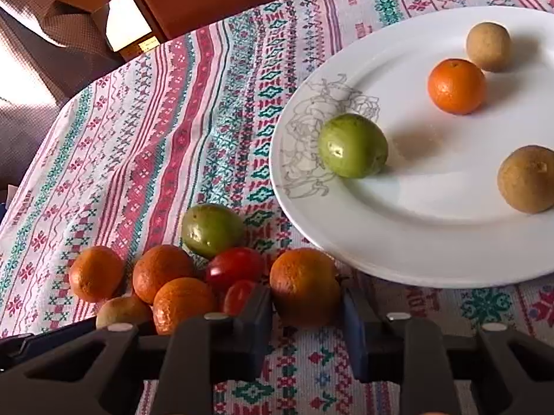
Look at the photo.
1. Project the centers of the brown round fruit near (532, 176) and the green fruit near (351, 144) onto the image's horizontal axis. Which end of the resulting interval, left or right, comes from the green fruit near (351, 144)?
left
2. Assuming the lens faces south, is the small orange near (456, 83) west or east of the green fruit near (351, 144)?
west
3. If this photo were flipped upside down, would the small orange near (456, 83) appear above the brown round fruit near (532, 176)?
no
